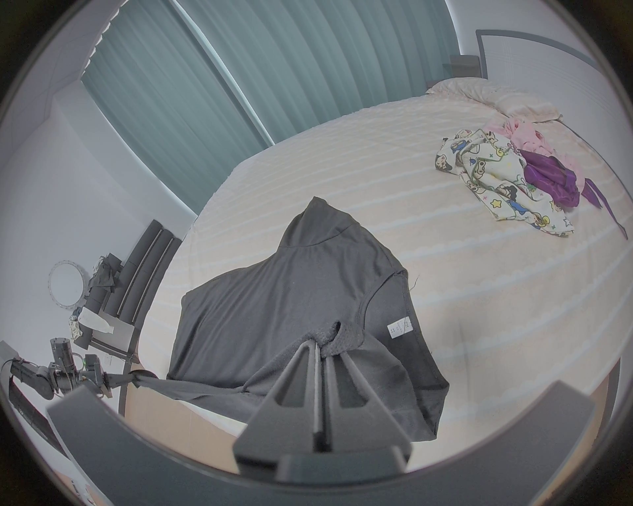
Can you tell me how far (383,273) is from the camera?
0.259m

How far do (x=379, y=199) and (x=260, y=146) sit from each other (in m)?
1.529

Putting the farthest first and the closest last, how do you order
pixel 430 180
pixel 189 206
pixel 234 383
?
pixel 189 206 > pixel 430 180 > pixel 234 383

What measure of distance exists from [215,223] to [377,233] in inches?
27.54

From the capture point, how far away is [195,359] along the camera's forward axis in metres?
0.304

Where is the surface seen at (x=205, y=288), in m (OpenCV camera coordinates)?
(-0.318, 0.102, 0.431)

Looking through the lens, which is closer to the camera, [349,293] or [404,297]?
[404,297]

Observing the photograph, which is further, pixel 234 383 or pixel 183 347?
pixel 183 347

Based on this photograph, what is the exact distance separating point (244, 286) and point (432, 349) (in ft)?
1.218

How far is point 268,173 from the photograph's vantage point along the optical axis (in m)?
0.761

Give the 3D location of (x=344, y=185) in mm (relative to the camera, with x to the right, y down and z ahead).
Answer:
(77, -183, 444)

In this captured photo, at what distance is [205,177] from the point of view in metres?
1.690

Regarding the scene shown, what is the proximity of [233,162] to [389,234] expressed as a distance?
184.2 cm

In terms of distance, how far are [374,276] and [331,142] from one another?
685mm

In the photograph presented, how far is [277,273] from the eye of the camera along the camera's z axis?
35.0 cm

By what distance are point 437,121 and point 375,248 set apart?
2.090 ft

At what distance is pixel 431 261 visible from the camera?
23.9 cm

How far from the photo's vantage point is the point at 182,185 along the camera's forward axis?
5.747ft

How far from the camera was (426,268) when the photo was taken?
0.237m

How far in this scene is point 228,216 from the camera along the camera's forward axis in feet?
2.188

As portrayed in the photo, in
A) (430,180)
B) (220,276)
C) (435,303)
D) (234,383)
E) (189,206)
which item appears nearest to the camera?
(435,303)

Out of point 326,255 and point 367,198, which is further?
point 367,198

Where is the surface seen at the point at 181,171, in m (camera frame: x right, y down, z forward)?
(-1.610, -0.969, 1.590)
